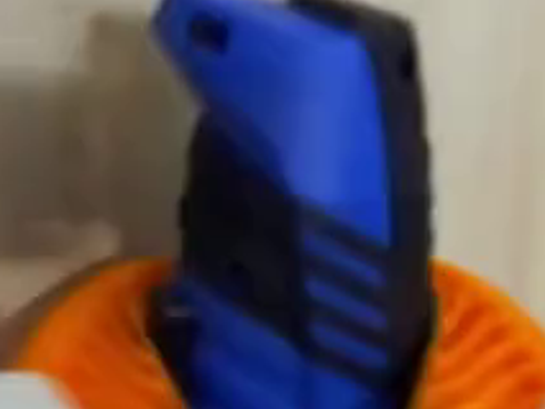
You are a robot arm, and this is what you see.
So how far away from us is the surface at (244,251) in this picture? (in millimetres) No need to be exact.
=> It's roughly 164 mm from the lens.
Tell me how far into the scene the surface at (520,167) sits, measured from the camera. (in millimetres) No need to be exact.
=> That's 277 mm.
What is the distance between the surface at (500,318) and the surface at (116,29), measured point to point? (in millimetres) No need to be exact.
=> Straight line: 101 mm.
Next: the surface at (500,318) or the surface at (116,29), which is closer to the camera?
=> It looks like the surface at (500,318) is nearer.
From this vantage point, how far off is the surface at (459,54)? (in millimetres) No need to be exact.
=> Around 259 mm.
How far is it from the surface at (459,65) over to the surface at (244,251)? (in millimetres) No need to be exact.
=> It comes to 120 mm.
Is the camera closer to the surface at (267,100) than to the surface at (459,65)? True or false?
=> True
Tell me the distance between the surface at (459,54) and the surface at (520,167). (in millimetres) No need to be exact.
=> It comes to 41 mm.
